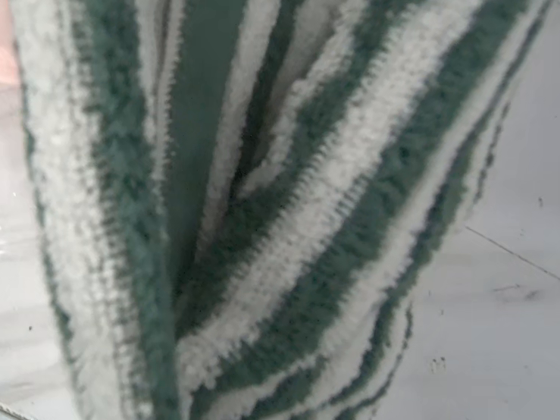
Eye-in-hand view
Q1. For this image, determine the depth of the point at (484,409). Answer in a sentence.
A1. Measured from the camera, the point at (484,409) is 25 centimetres away.

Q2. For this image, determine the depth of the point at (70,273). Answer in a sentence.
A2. Measured from the camera, the point at (70,273) is 7 centimetres away.

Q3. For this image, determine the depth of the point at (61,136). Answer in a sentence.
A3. Measured from the camera, the point at (61,136) is 6 centimetres away.

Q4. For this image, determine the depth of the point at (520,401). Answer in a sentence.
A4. Measured from the camera, the point at (520,401) is 24 centimetres away.

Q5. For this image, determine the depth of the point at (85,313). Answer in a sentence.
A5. Measured from the camera, the point at (85,313) is 7 centimetres away.

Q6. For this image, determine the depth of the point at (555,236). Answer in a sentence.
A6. Measured from the camera, the point at (555,236) is 24 centimetres away.

